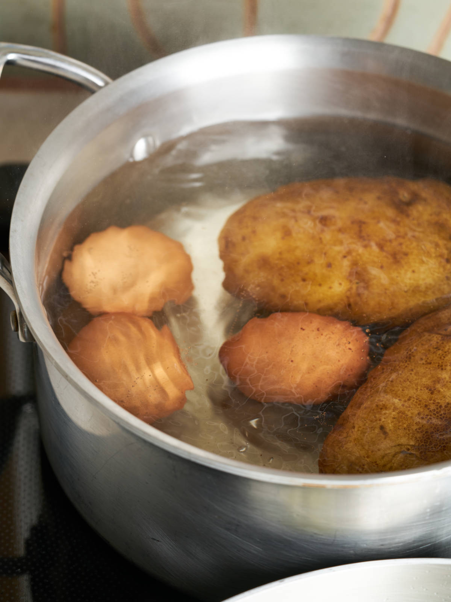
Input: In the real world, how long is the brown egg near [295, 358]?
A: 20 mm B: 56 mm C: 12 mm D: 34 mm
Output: B
